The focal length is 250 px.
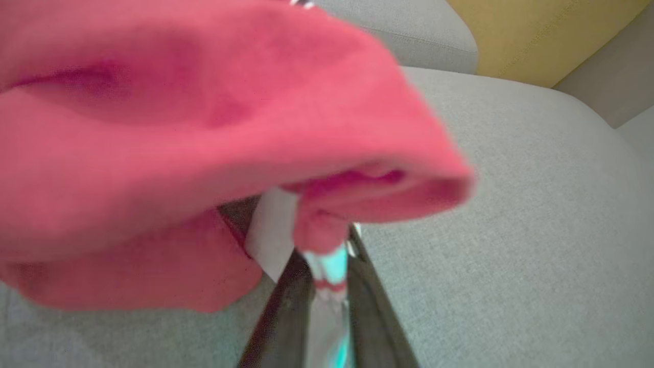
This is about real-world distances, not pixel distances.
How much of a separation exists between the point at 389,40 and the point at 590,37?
0.514 m

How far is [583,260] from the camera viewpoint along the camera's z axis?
0.271 meters

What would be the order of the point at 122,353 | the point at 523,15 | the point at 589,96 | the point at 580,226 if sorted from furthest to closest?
the point at 589,96, the point at 523,15, the point at 580,226, the point at 122,353

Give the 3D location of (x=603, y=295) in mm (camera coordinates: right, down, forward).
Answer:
(284, 113, 252)

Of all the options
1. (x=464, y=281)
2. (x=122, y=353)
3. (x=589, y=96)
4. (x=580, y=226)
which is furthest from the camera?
(x=589, y=96)

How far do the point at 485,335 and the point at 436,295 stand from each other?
0.148 feet

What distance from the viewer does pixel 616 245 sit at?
306 millimetres

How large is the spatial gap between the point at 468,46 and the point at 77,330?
809 mm

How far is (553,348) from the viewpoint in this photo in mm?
200

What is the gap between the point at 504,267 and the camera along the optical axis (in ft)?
0.754

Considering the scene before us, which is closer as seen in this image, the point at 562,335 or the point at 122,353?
the point at 122,353

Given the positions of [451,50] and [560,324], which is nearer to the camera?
[560,324]

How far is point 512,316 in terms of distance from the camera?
204mm

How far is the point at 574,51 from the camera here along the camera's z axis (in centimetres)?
60.0

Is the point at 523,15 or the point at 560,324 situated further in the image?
the point at 523,15

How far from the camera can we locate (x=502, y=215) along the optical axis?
268mm

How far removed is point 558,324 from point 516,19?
66.4cm

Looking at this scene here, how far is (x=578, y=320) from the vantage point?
0.224 metres

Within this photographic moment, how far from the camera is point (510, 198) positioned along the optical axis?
28.8 cm

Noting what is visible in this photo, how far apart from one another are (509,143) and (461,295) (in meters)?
0.214

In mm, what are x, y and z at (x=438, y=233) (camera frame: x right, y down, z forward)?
(98, 43, 226)

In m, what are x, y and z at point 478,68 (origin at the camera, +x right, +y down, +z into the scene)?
(0.389, -0.299, 0.652)

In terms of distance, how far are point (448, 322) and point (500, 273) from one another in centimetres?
7.8
